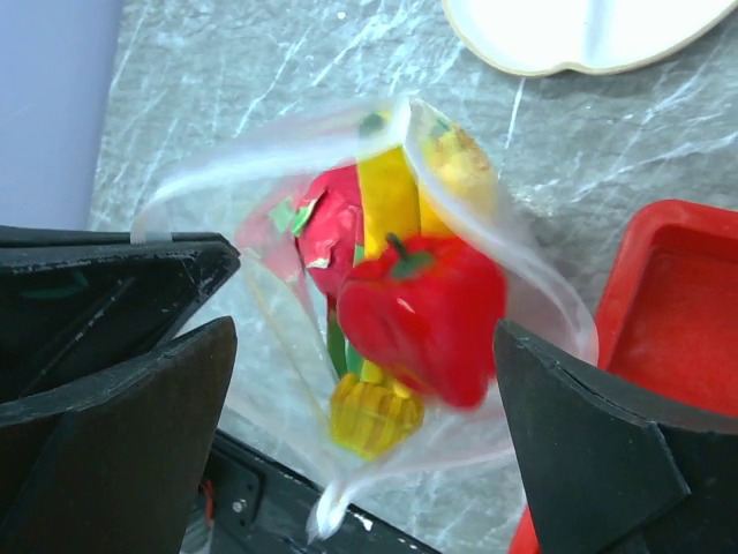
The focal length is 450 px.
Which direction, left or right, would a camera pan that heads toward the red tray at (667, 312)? right
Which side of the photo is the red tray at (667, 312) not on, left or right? left
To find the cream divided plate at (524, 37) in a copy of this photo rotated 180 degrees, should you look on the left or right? left
